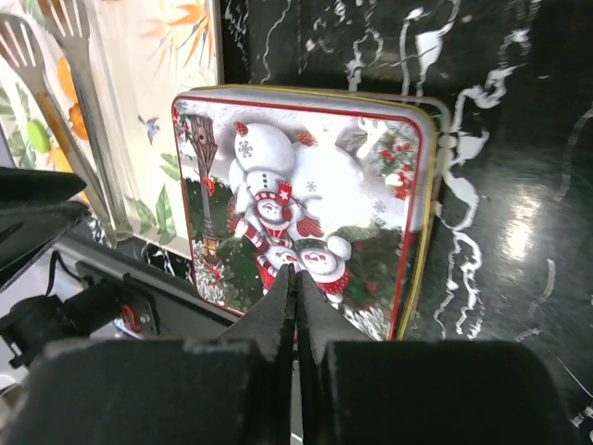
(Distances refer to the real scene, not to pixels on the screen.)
Measure the straight-line distance from the spot at pixel (93, 204) to the spot at pixel (505, 96).
Answer: Straight-line distance, the spot at pixel (93, 204) to the spot at pixel (505, 96): 416 mm.
is the spot at pixel (0, 284) further away than 100 mm from cam
Write 1 for yes and 0 for no.
Answer: 1
the depth at the spot at pixel (263, 112)?
Answer: From where the picture was taken, the spot at pixel (263, 112) is about 207 mm away.
